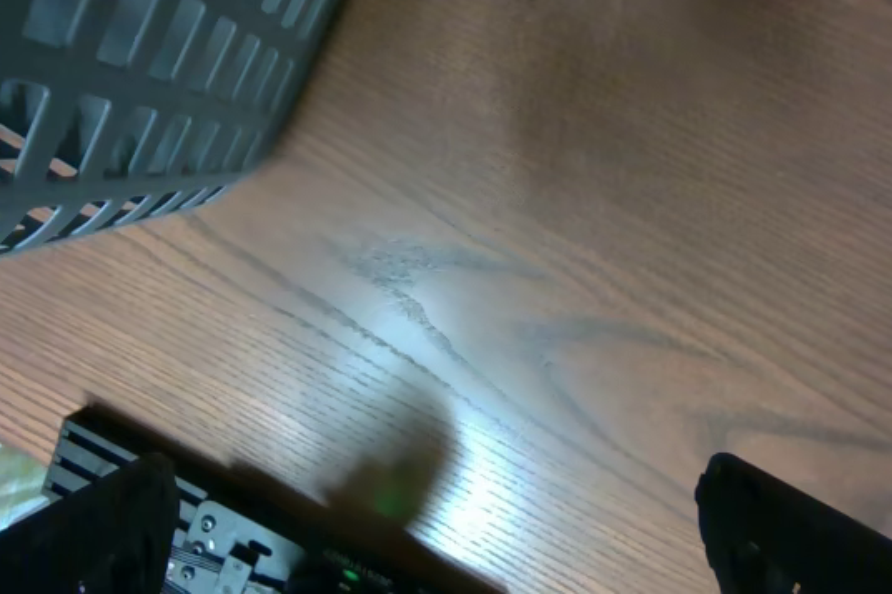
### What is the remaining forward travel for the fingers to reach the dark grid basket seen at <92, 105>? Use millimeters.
90 millimeters.

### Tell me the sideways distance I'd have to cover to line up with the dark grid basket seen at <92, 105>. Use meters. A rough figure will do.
Left by 0.10 meters.

